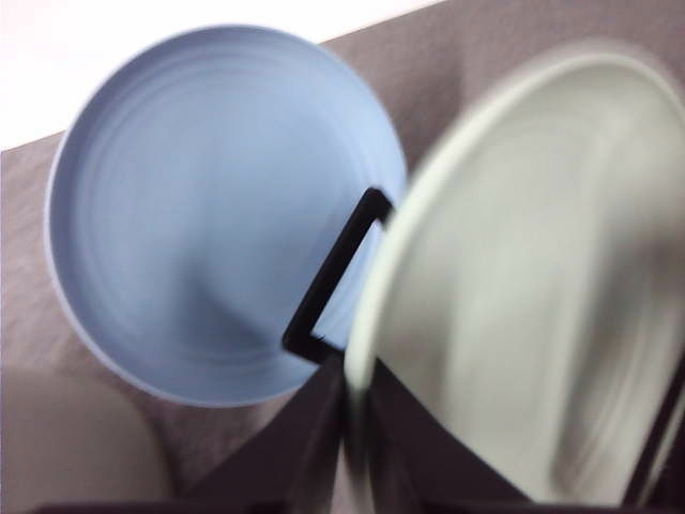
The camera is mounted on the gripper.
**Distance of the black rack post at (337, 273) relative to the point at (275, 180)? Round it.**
~7 centimeters

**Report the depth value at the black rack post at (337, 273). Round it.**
~28 centimeters

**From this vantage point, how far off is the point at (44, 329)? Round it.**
~49 centimeters

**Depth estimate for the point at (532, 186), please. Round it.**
~15 centimeters

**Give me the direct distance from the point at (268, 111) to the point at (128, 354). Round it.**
~15 centimeters

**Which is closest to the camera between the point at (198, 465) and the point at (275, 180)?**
the point at (275, 180)

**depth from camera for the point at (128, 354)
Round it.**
~24 centimeters

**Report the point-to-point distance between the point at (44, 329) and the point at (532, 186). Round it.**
~51 centimeters

